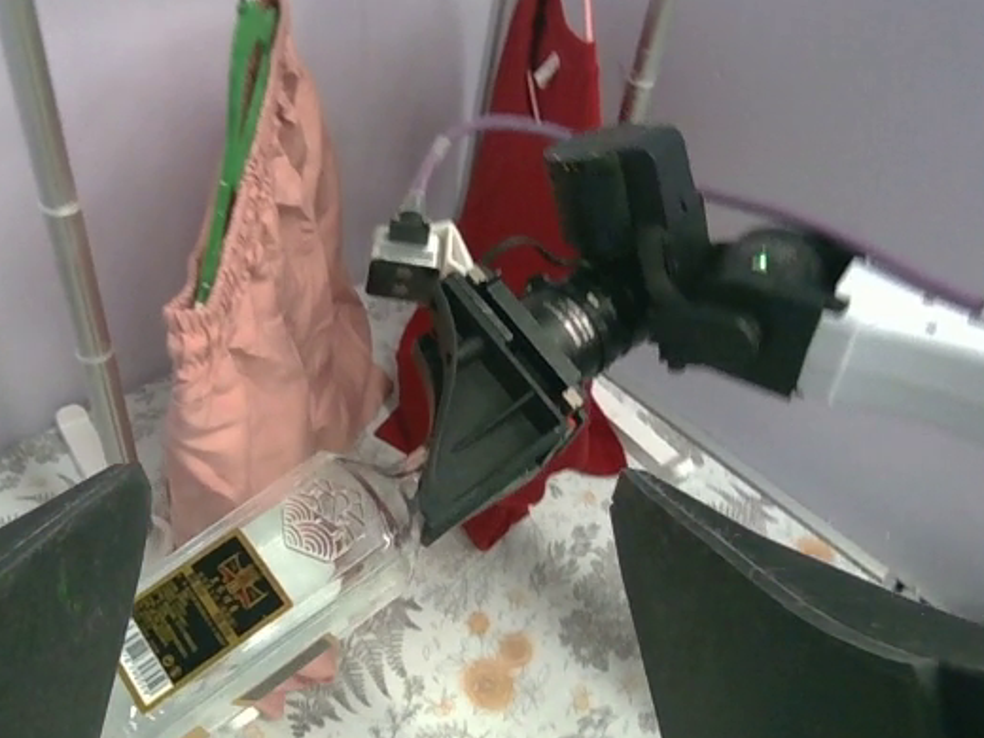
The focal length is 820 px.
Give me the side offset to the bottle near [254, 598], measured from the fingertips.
5.8 cm to the left
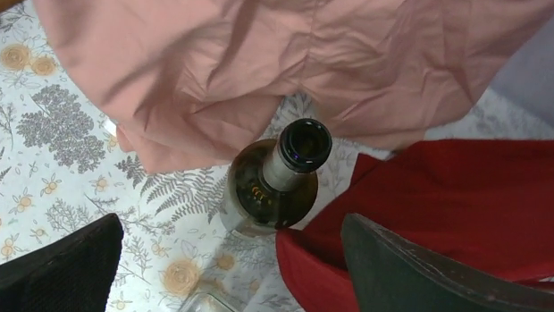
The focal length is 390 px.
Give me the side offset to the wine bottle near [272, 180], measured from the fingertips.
2.5 cm to the right
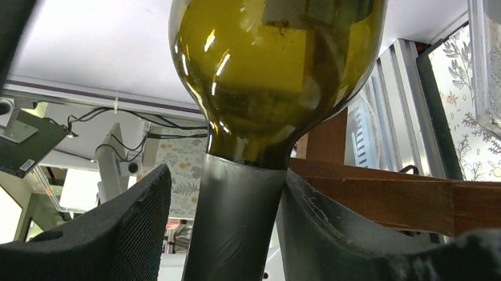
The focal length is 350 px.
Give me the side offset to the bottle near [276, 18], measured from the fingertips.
1.5 cm to the right
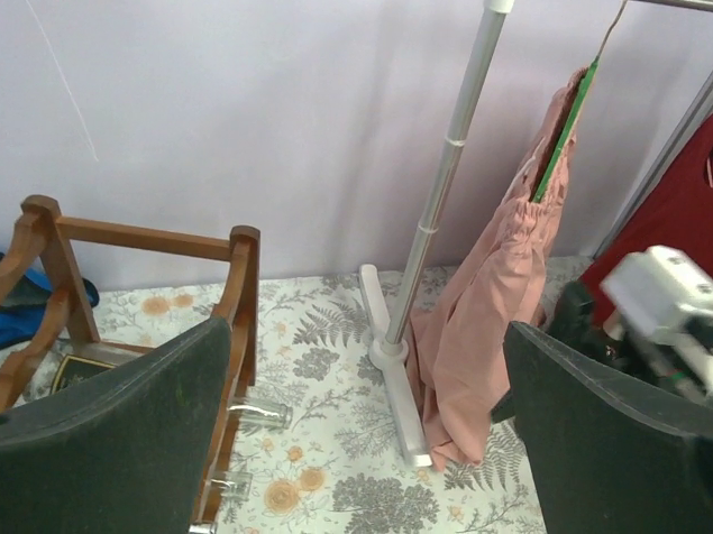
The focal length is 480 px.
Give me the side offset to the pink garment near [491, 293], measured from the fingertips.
10.5 cm to the right
